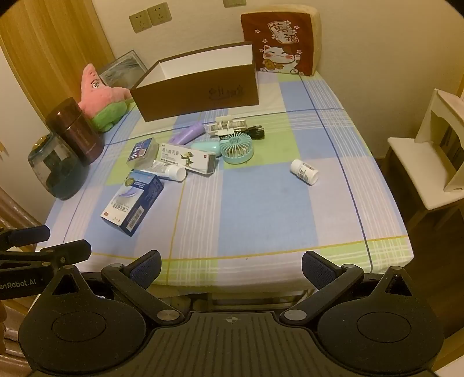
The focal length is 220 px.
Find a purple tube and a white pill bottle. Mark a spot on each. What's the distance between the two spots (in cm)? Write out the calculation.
Purple tube: pixel (188, 133), depth ≈ 47.9 cm
White pill bottle: pixel (304, 171), depth ≈ 34.3 cm
Offset across the image ≈ 24.5 cm
Depth offset = 47.9 - 34.3 = 13.6 cm
Straight-line distance = sqrt(offset across the image^2 + depth offset^2) = sqrt(24.5^2 + 13.6^2) = 28.0 cm
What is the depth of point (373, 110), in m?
0.897
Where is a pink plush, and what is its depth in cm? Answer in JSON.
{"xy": [101, 96], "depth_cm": 53.8}
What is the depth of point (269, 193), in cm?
35.9
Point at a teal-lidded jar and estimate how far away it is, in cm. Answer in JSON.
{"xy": [54, 168], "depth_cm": 39.4}
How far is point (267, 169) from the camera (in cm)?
39.2
